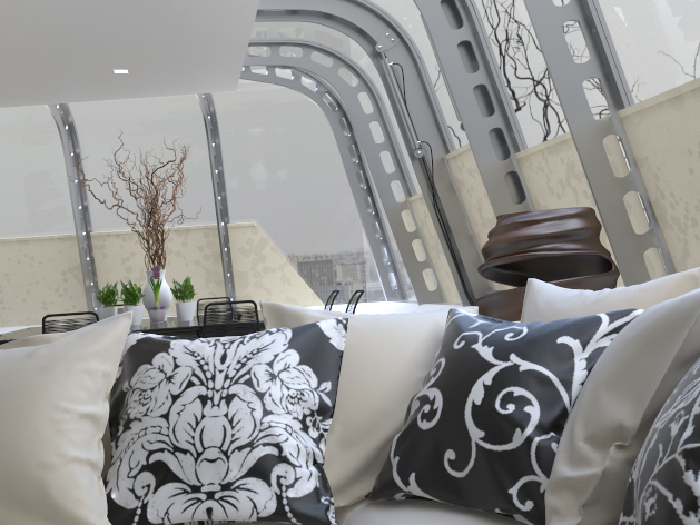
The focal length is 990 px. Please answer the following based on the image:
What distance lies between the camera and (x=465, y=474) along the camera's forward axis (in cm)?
210

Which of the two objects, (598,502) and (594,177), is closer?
(598,502)

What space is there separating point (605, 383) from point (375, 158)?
24.8ft

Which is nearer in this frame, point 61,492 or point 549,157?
point 61,492

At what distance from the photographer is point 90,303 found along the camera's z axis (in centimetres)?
1130

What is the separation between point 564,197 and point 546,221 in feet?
6.43

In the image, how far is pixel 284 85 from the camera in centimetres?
1007

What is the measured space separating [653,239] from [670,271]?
0.59 feet

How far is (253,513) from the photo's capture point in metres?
2.12

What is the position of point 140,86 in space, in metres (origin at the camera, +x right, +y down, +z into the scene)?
(-1.91, -1.62, 9.13)

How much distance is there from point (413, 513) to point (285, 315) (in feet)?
2.21

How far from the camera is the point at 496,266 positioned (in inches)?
165

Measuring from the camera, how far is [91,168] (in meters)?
11.1

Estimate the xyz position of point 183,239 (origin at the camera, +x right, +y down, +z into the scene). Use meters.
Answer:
(-1.86, -0.26, 11.21)

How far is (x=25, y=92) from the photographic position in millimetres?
9154

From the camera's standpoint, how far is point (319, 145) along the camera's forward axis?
10902mm

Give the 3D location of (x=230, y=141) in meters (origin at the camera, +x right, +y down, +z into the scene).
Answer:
(-1.31, -1.33, 10.95)

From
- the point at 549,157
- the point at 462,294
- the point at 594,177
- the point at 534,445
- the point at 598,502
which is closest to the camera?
the point at 598,502

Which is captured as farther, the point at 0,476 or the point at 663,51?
the point at 663,51

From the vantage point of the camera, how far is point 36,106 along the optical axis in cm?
1079

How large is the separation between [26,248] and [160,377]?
377 inches

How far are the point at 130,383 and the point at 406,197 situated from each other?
7077 mm

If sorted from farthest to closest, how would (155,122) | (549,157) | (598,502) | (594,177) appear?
(155,122) → (549,157) → (594,177) → (598,502)
